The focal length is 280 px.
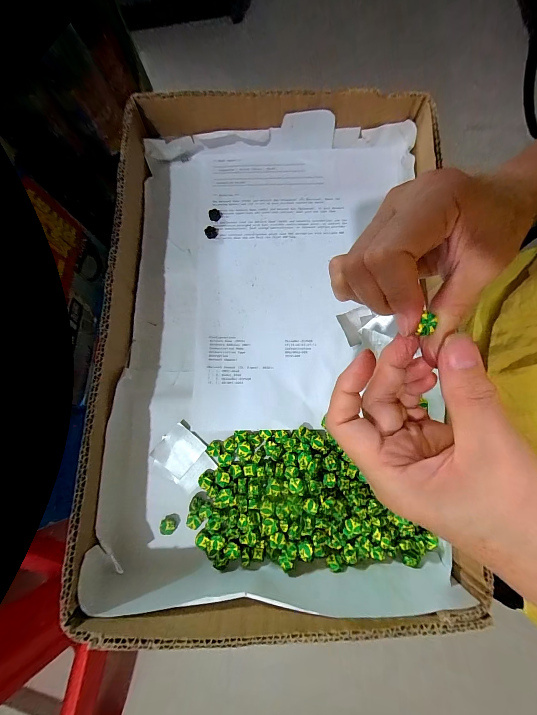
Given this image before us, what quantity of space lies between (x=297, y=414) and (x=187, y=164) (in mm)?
298

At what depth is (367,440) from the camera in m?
0.142

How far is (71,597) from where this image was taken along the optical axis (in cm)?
17.7

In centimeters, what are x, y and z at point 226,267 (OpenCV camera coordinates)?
(-4.4, -9.2, 29.1)

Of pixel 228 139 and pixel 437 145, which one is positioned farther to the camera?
pixel 228 139

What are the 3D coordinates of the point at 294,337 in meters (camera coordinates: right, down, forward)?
(0.025, -0.018, 0.278)

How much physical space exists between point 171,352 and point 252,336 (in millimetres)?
80

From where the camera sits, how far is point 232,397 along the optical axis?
255 mm

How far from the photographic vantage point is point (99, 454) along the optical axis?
0.204 metres

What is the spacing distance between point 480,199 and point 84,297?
0.502m

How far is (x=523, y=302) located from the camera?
17.1cm

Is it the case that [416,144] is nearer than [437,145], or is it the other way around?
[437,145]

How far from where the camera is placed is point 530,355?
0.534ft

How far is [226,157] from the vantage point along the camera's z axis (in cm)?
31.7

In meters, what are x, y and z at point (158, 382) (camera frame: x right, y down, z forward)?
(-0.104, 0.025, 0.265)

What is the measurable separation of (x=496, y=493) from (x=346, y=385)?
74 mm

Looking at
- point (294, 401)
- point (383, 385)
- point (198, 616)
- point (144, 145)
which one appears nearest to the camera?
point (383, 385)

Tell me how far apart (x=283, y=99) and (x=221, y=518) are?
0.386 metres

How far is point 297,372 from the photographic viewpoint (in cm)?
27.0

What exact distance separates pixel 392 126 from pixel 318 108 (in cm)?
7.9

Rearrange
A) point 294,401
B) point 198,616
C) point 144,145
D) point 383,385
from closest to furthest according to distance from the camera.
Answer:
point 383,385 < point 198,616 < point 294,401 < point 144,145

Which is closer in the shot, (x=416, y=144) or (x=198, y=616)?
(x=198, y=616)

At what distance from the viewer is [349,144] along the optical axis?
0.313 metres
